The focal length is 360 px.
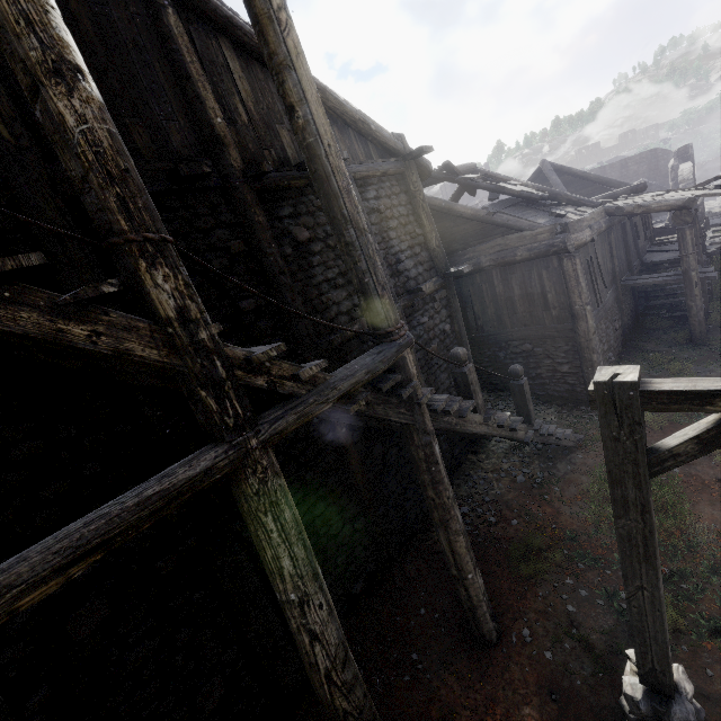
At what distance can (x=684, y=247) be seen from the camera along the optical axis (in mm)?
12094

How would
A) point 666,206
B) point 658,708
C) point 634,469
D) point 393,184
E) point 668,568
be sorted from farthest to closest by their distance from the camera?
point 666,206 > point 393,184 > point 668,568 > point 658,708 > point 634,469

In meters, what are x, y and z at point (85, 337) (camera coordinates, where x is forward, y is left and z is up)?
(2.36, 1.81, 0.15)

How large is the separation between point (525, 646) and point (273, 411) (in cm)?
565

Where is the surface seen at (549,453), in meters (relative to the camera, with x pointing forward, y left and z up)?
(9.42, -4.93, -2.43)

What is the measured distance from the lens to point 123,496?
2479mm

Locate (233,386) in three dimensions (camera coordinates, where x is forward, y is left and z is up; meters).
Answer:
(2.97, 1.04, -0.22)

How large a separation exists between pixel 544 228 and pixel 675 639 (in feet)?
30.7

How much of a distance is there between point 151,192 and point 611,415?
570 cm

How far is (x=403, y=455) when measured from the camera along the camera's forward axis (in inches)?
309

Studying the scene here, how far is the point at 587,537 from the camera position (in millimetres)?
7023

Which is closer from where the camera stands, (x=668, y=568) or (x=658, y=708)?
(x=658, y=708)

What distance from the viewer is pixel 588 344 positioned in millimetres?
10281

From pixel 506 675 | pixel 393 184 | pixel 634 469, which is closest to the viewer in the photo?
pixel 634 469

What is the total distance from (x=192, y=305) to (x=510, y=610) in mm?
6916

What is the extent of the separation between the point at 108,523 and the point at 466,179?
12.1 meters

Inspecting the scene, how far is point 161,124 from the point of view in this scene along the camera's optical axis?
191 inches

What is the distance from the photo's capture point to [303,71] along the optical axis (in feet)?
12.3

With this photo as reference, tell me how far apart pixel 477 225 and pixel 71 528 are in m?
12.1

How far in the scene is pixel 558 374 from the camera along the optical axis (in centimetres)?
1123

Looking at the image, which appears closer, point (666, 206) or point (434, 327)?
point (434, 327)

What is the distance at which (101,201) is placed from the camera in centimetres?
246

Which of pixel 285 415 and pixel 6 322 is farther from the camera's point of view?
pixel 285 415
